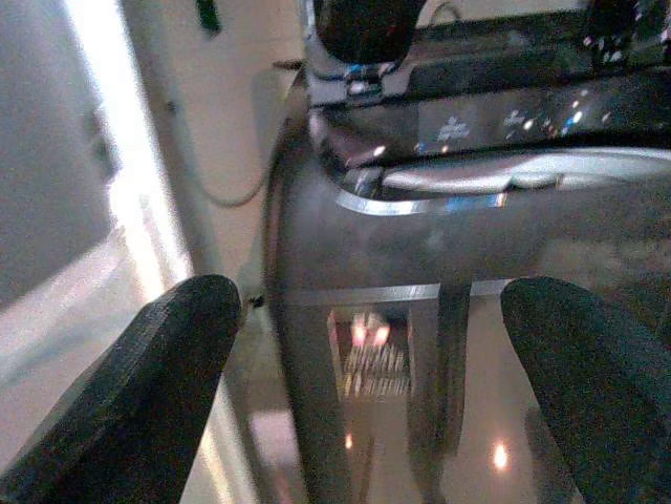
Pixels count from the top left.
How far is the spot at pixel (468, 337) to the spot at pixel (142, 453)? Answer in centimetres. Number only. 21.7
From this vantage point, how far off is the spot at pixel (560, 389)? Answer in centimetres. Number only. 8.0
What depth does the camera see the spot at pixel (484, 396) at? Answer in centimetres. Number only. 27.1
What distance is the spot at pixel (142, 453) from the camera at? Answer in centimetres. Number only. 6.2
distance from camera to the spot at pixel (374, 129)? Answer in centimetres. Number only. 50.2
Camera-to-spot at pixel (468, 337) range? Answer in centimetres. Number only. 25.1
